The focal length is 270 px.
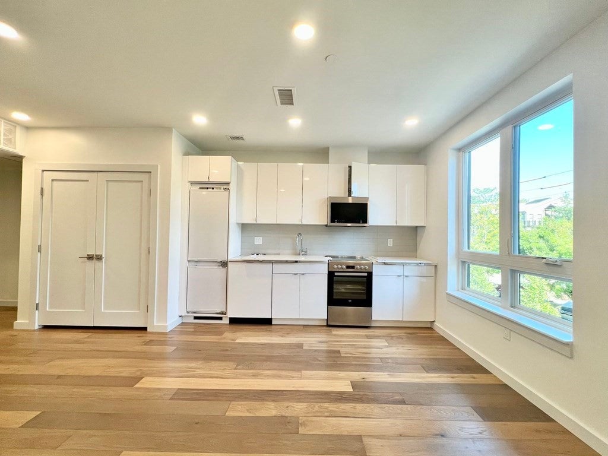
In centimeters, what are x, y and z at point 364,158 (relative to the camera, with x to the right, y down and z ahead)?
(93, -107, 414)

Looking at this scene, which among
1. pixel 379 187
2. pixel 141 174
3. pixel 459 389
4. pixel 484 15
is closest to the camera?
pixel 484 15

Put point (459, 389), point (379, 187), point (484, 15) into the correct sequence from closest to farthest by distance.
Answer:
point (484, 15) < point (459, 389) < point (379, 187)

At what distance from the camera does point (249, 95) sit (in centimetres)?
261

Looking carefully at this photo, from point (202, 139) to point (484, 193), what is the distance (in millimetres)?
3715

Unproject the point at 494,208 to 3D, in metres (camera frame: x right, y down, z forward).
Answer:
(1.95, -0.20, 2.75)

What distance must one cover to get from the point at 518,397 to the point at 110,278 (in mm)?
4439

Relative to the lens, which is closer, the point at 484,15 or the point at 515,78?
the point at 484,15

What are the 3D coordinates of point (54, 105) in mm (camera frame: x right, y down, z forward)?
(-2679, -1309, 2873)

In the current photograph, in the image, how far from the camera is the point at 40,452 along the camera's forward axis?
1522mm

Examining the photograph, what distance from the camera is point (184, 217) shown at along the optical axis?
3740mm

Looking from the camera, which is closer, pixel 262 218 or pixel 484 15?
pixel 484 15

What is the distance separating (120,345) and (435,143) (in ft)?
15.4

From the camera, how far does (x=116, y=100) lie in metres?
2.73

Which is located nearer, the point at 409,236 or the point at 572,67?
the point at 572,67

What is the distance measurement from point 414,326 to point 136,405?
10.9ft

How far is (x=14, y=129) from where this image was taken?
11.0 ft

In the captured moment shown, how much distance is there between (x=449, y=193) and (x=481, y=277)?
3.50 feet

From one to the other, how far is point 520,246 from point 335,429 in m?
2.18

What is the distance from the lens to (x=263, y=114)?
303 cm

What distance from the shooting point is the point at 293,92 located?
2.52 metres

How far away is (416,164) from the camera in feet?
14.4

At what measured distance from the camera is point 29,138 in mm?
3479
